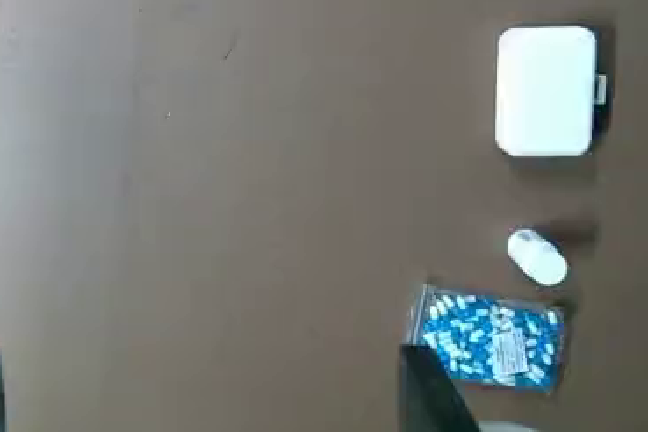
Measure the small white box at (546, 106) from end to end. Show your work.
True size ≈ 10.7 cm
Edge pixels: (546, 27), (546, 155)
Size in the image = 155 - 27 = 128 px
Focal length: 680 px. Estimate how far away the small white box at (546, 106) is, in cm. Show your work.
Depth = focal length * true size / size in the image = 680 * 10.7 / 128 = 56.8 cm
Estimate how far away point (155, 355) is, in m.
0.64
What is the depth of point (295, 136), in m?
0.61
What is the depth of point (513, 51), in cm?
56.8
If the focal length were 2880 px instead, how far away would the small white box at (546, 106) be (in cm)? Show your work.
Depth = focal length * true size / size in the image = 2880 * 10.7 / 128 = 240.7 cm
